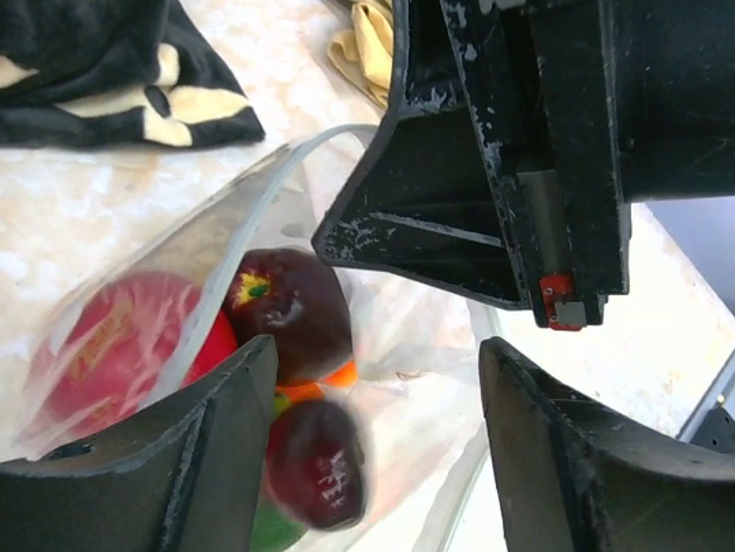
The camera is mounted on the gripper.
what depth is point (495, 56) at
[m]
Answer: 0.097 m, roughly.
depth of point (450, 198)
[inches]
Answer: Roughly 5.7 in from the viewpoint.
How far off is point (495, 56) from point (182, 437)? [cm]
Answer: It comes to 8.4 cm.
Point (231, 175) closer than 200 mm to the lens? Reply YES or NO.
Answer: NO
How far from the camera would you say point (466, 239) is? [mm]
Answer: Around 152 mm.
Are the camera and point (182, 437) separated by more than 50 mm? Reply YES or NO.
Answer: YES
